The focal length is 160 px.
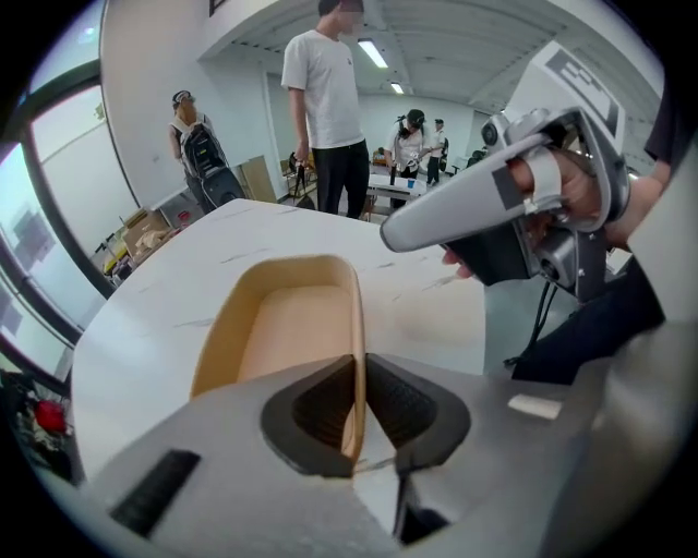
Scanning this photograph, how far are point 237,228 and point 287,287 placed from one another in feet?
0.838

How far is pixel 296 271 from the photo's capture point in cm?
18.0

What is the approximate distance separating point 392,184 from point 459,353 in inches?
63.58

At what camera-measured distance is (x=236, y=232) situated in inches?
12.17

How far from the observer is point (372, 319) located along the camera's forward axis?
0.578ft

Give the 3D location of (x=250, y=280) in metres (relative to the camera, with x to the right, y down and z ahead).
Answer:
(-0.116, 0.004, 0.168)

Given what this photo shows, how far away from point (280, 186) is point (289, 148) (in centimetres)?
88.9

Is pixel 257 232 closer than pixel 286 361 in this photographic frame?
No

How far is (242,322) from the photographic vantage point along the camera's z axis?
0.156 metres

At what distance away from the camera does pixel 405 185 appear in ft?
4.667

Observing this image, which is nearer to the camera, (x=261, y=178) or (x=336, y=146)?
(x=336, y=146)

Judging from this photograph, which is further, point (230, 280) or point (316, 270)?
point (230, 280)

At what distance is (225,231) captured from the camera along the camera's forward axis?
0.316m

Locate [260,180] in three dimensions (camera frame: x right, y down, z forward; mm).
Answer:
(-1612, -1680, 2401)

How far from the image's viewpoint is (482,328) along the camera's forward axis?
0.527 feet

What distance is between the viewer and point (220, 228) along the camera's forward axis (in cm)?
32.9

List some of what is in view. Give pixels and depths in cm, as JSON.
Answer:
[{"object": "container", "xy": [289, 328], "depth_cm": 16.4}]

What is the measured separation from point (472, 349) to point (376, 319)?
111mm
